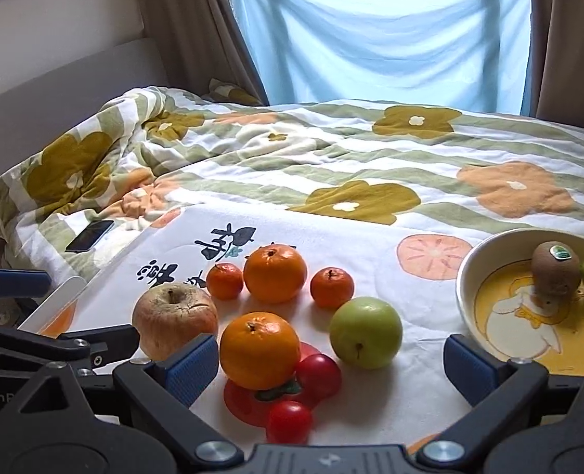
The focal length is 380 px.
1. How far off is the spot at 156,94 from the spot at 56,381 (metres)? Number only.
1.374
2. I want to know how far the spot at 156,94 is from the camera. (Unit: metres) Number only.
1.264
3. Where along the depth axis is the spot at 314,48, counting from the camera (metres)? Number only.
1.593
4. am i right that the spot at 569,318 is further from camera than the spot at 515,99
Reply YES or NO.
NO.
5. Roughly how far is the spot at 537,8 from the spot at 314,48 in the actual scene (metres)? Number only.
0.971
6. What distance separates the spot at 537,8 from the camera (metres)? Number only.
1.034
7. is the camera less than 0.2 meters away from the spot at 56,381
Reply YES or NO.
YES.
